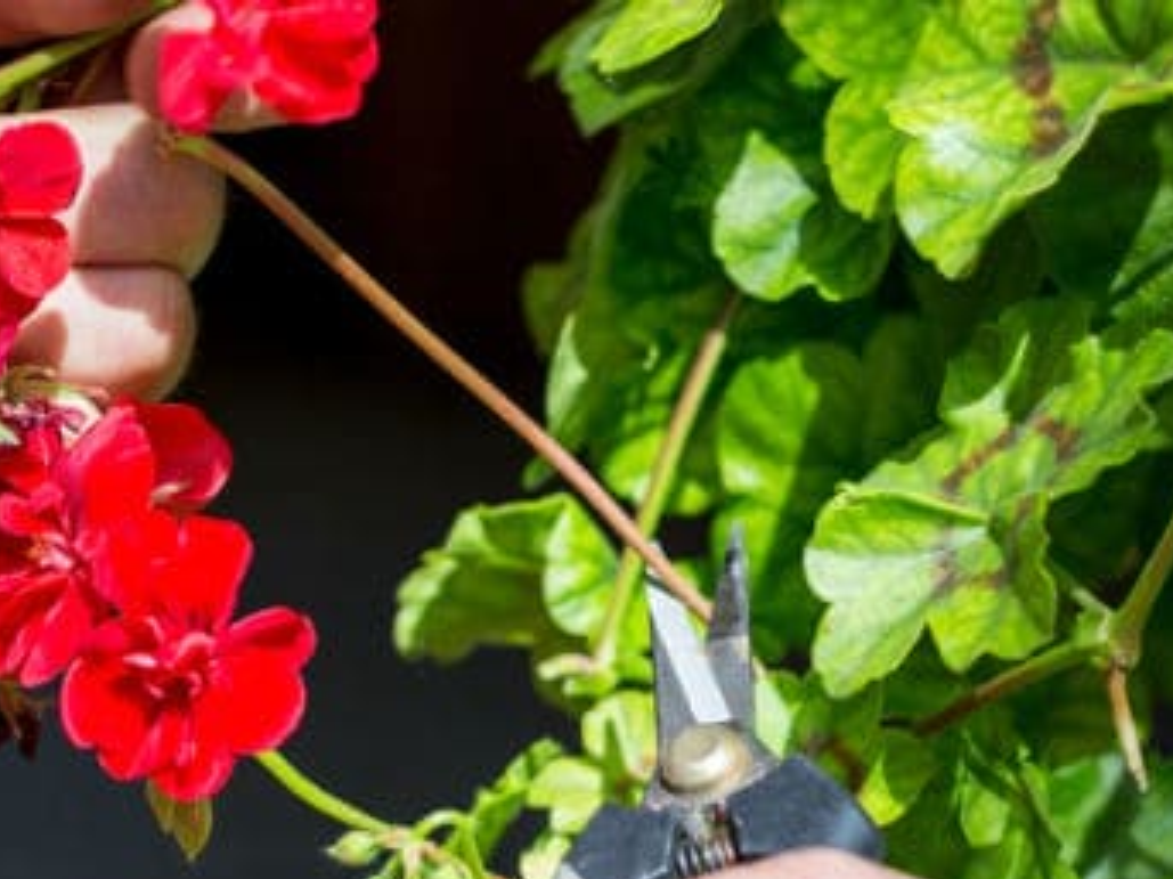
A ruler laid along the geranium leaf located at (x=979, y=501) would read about 8 centimeters.
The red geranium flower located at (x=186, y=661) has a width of 4 centimeters.
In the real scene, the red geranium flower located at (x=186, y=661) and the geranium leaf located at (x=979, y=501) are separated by 14 centimeters, point to point.
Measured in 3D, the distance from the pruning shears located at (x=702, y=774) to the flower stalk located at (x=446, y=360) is 11 centimeters.
